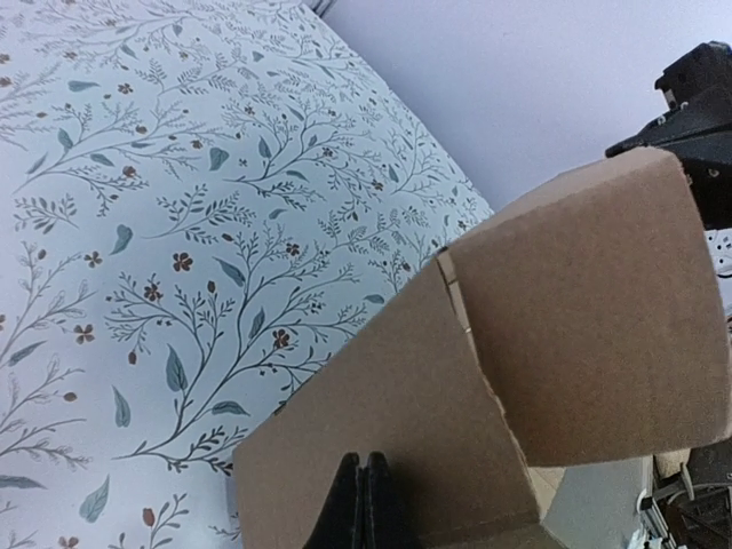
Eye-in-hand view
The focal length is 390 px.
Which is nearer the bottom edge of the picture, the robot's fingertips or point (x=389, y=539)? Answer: Point (x=389, y=539)
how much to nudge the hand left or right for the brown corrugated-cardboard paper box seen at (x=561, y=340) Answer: Right by 4.1 cm
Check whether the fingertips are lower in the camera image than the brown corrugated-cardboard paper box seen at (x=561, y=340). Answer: Yes
